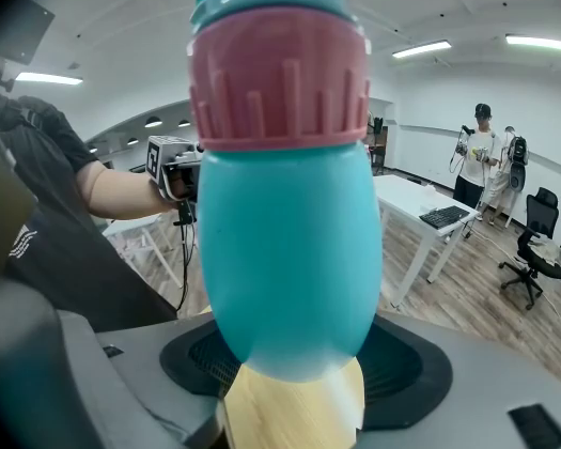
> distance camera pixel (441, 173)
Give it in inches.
124.2
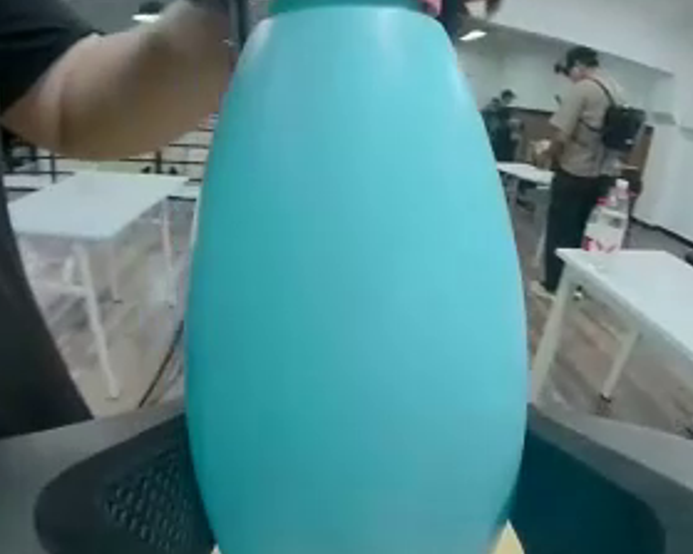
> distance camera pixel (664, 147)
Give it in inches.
169.5
